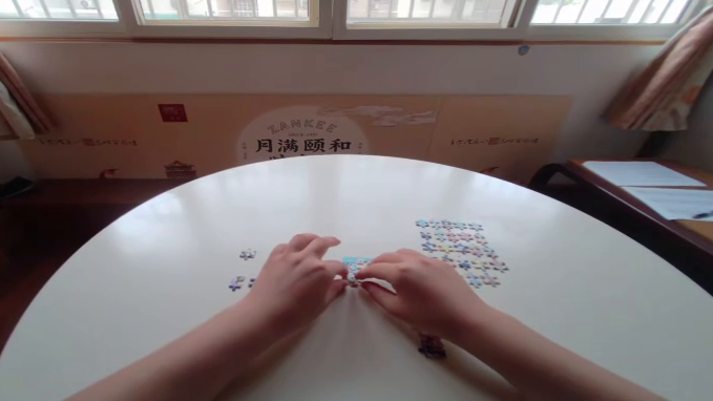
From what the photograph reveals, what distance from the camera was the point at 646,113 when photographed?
1451mm

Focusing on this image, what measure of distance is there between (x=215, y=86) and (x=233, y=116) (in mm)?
177

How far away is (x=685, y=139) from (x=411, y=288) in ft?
5.84

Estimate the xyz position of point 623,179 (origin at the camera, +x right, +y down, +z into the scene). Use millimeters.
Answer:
(939, -110, 1327)

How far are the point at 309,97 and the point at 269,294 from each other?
1.19m

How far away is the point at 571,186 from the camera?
139.4cm

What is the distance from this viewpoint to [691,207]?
116.4 cm

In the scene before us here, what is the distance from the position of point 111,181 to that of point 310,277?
1551mm

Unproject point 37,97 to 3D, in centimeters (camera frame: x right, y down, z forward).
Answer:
(-127.1, -53.4, 112.6)

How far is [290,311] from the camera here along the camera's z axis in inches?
13.05

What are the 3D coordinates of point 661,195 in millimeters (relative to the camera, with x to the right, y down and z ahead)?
(980, -34, 1236)

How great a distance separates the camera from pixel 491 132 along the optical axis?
1570mm

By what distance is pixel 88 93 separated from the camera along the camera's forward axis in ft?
3.76

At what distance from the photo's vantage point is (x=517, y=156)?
170.3 centimetres

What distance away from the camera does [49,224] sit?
4.150 feet

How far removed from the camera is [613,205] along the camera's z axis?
3.977ft
